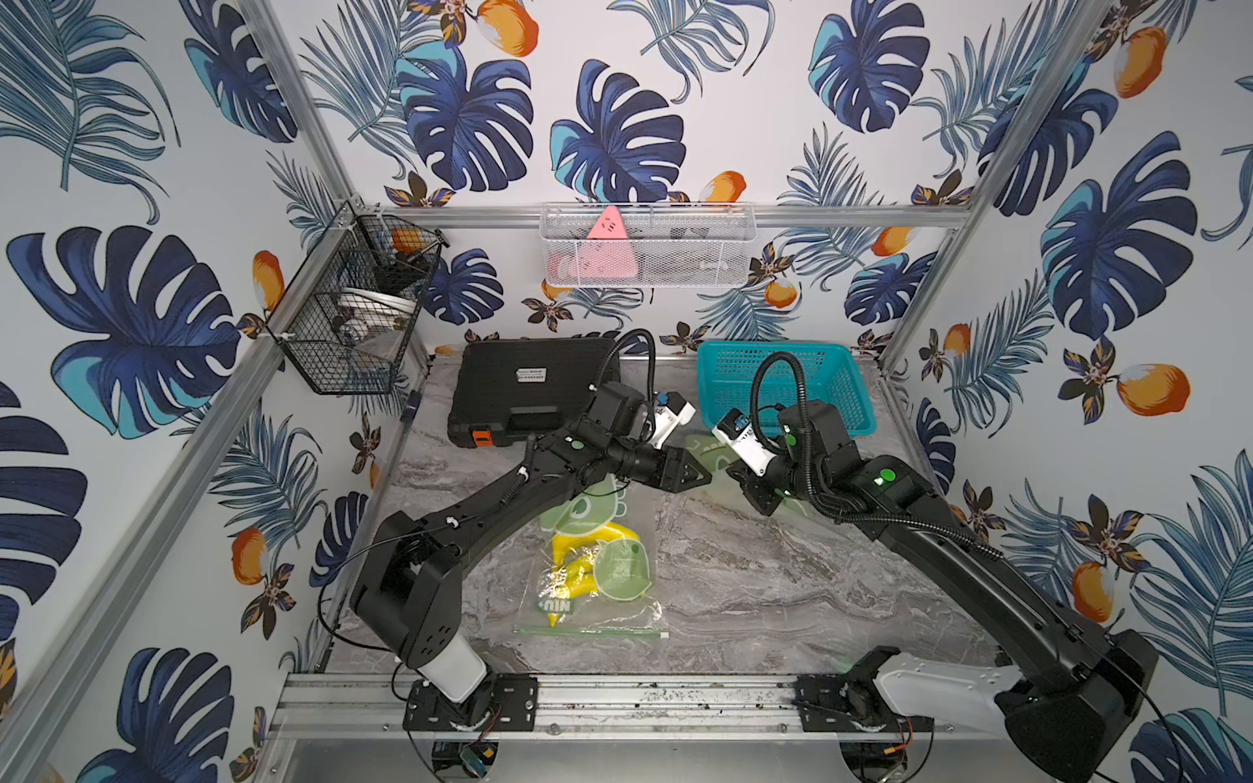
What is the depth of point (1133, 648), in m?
0.402
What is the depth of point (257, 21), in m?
0.707
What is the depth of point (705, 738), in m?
0.742
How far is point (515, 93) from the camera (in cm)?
79.7
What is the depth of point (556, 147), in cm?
86.8
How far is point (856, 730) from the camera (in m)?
0.735
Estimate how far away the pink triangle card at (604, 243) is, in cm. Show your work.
True size ≈ 13.1 cm
Edge pixels: (604, 208), (604, 278)
Apparent size = 278 − 208 = 70 px
Focal length ≈ 490 px
Depth = focal length × true size / apparent size = 490 × 13.1 / 70 = 91.7 cm
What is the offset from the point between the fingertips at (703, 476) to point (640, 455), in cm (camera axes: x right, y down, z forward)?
-10.2, -3.9, -7.3
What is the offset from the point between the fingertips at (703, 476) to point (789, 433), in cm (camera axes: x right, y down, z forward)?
7.2, -7.6, -19.6
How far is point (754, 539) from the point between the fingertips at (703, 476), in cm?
25.1
